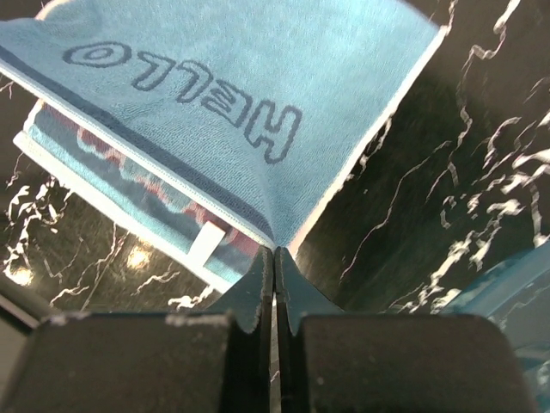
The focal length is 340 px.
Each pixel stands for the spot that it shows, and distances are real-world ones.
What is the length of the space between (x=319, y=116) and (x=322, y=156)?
0.029 meters

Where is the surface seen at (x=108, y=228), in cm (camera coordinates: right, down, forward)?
(-14.8, 1.6, 29.3)

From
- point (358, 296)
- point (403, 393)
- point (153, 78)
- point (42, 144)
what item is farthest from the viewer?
point (42, 144)

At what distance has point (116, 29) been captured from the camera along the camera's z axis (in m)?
0.235

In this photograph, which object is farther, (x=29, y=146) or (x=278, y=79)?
(x=29, y=146)

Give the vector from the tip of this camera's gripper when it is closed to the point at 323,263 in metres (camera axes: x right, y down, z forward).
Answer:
(0.038, 0.024, 0.122)

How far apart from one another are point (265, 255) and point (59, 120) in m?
0.260

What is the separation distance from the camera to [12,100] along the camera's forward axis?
0.961ft

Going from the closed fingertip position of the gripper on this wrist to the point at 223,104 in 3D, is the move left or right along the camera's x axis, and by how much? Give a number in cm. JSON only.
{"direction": "left", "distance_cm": 3.5}

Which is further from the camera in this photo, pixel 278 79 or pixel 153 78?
pixel 278 79

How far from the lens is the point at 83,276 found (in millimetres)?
300

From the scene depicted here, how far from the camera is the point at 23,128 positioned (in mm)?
292

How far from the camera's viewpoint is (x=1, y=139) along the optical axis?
0.977 feet

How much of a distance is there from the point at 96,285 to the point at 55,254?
48 mm

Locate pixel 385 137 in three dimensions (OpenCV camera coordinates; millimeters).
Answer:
(82, -56, 256)

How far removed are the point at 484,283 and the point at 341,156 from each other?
0.495ft

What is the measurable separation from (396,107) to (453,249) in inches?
4.58

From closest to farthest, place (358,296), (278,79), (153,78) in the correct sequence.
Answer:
(153,78)
(278,79)
(358,296)

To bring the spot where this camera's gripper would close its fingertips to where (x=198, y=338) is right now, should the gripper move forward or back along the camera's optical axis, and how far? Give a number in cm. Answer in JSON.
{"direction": "back", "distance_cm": 11.1}

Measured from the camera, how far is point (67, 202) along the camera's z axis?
0.969ft

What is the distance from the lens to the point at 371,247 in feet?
0.871

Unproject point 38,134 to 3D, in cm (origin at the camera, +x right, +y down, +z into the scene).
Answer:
(-21.0, -6.6, 29.1)

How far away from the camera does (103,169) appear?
286mm

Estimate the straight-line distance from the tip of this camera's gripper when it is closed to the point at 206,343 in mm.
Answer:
110

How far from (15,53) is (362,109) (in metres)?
0.218

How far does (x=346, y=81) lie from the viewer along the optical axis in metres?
0.240

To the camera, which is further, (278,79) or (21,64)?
(278,79)
